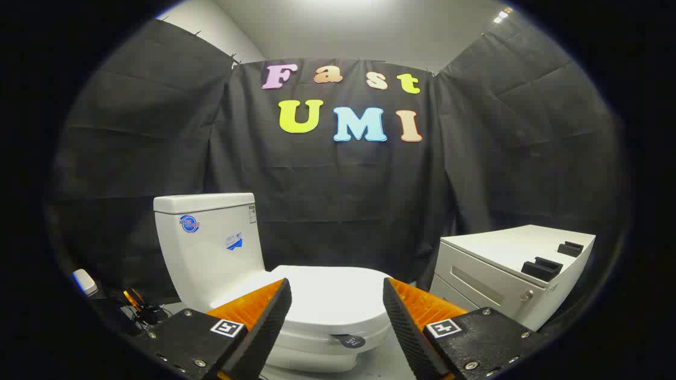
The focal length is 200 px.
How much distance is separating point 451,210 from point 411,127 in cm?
71.1

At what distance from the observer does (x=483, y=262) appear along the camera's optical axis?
0.350 meters

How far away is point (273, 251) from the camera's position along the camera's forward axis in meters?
1.149

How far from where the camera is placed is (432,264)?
1.143m

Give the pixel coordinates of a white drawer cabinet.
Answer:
(512, 275)

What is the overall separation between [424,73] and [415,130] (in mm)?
702

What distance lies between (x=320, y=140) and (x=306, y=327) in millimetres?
1127

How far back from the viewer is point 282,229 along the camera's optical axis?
1159 mm

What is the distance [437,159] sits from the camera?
3.913 ft

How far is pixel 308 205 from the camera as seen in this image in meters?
1.176

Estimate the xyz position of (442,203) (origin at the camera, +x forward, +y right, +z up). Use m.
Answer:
(1.175, 0.695, -0.097)

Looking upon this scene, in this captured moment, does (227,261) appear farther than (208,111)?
No

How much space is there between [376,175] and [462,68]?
1177 mm

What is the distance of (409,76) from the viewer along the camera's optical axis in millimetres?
1263

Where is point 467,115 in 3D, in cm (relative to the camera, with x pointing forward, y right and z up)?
(100.2, 83.8, 57.4)

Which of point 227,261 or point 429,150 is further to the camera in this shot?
point 429,150

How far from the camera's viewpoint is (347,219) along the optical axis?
3.887ft

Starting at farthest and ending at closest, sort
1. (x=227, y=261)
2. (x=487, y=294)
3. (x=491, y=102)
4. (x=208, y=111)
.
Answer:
(x=208, y=111) > (x=491, y=102) > (x=227, y=261) > (x=487, y=294)

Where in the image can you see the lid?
(332, 296)
